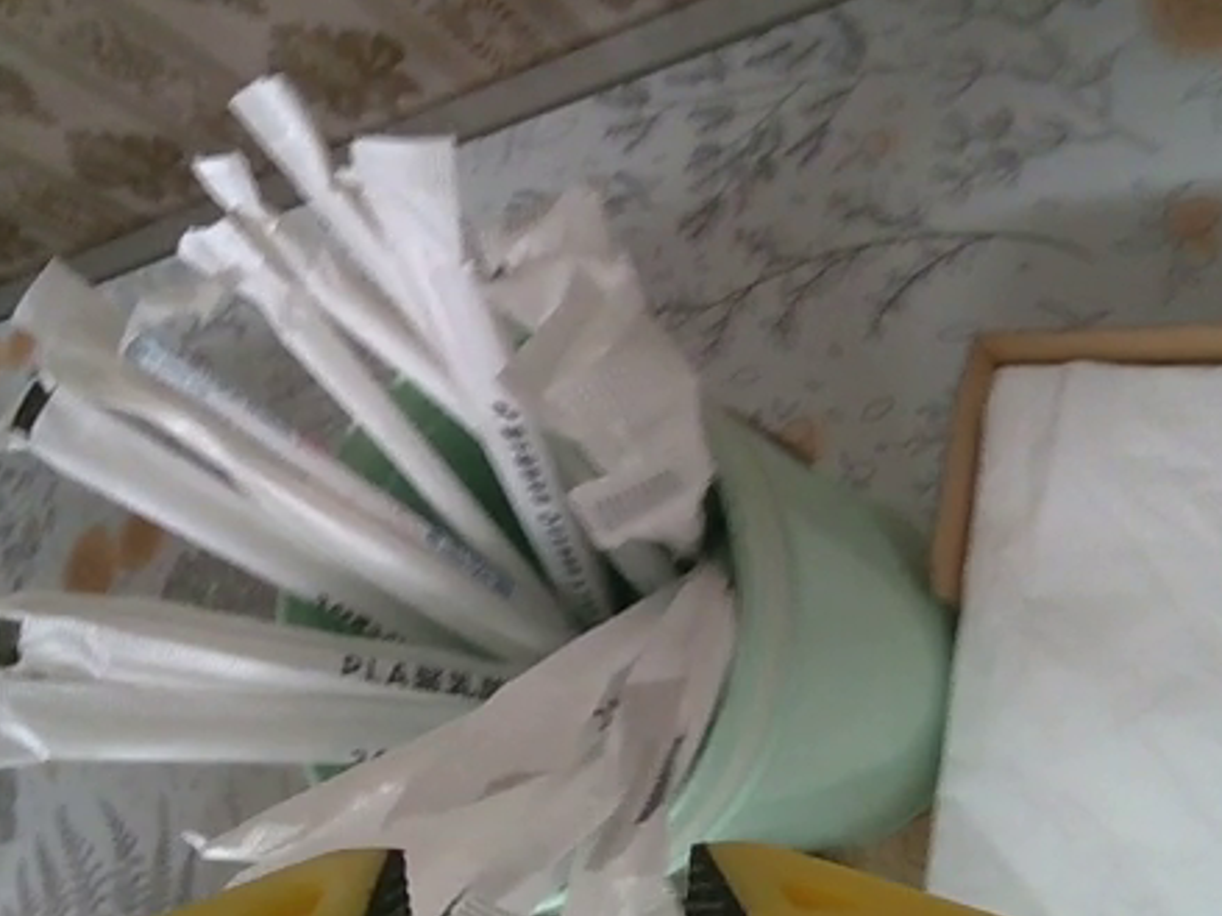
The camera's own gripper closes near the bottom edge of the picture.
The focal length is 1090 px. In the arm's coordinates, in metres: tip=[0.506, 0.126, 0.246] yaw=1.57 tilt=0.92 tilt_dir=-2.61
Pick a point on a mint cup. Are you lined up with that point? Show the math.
Mint cup: pixel (836, 675)
Going straight down, the gripper lands at: (1014, 848)
Gap right in the image ≈ -0.012 m
Gap up in the image ≈ 0.033 m
Image right, in the arm's axes = (cos(yaw), sin(yaw)) = (cos(1.57), sin(1.57)) = (0.001, 1.000)
Image up, in the arm's axes = (-sin(yaw), cos(yaw)) = (-1.000, 0.001)
Move = gap right · image right + gap up · image up = -0.012 · (0.001, 1.000) + 0.033 · (-1.000, 0.001) = (-0.033, -0.012) m
New position = tip + move = (0.506, 0.126) + (-0.033, -0.012) = (0.473, 0.114) m
Length of the move = √((-0.033)² + (-0.012)²) = 0.035 m
Lined up (within 0.02 m)? 0.035 ≥ 0.02, so no
